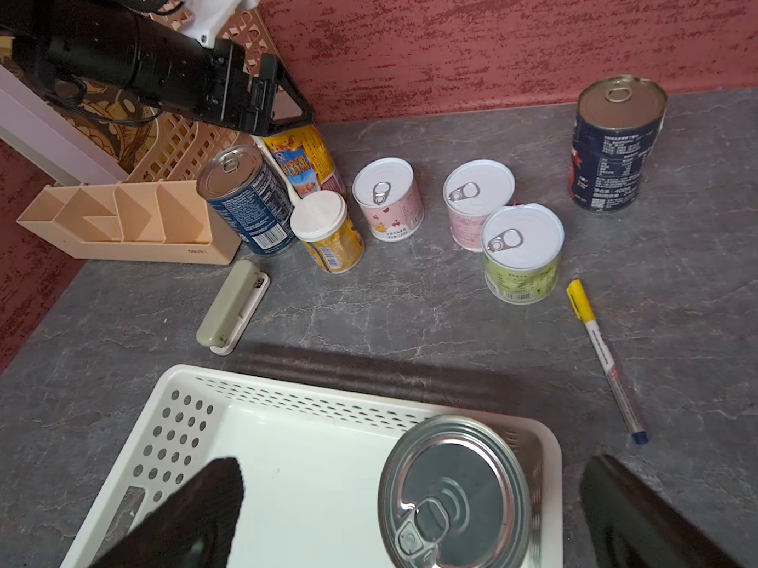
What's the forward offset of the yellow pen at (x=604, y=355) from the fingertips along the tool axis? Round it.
20 centimetres
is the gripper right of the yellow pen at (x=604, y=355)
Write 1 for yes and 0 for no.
0
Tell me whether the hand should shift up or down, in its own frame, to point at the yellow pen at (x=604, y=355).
down
